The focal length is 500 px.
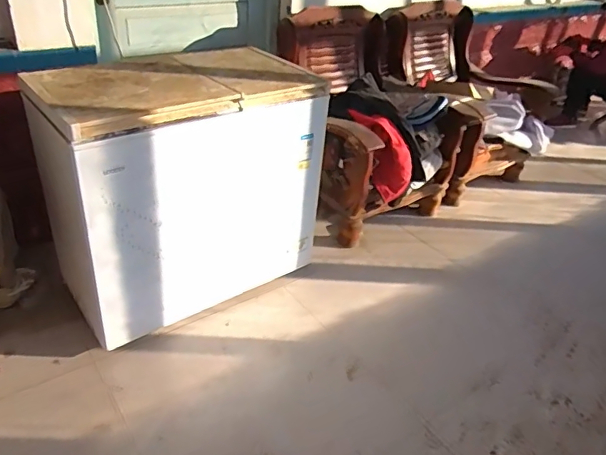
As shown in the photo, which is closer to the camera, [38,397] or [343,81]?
[38,397]

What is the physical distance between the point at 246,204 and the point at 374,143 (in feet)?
1.948

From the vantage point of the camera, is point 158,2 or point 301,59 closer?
point 158,2

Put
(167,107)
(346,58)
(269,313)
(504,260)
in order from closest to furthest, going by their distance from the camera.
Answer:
1. (167,107)
2. (269,313)
3. (504,260)
4. (346,58)

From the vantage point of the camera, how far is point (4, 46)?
1722mm

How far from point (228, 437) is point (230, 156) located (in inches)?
34.37

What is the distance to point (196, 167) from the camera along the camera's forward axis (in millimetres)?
1594

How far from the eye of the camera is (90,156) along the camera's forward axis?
1.308 meters

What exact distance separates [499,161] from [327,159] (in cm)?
112.1

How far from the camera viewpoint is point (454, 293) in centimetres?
205.4

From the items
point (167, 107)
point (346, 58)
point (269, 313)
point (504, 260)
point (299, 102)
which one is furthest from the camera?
point (346, 58)

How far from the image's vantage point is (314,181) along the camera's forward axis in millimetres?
1915

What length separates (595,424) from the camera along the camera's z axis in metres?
1.639

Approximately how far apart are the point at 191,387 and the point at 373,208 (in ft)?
3.620

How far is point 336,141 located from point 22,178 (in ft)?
4.190

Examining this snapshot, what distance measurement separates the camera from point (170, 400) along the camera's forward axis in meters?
1.570

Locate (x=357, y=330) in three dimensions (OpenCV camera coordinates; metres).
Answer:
(0.200, 0.379, 1.874)

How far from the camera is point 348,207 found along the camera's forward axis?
7.216 ft

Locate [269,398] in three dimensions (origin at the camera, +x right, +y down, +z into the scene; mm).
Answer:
(-106, 542, 1606)

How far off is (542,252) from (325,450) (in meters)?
1.442

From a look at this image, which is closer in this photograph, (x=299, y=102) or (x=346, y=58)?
(x=299, y=102)

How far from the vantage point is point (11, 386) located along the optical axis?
152.9 centimetres

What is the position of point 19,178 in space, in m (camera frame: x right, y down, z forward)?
(-1.112, -0.191, 1.906)
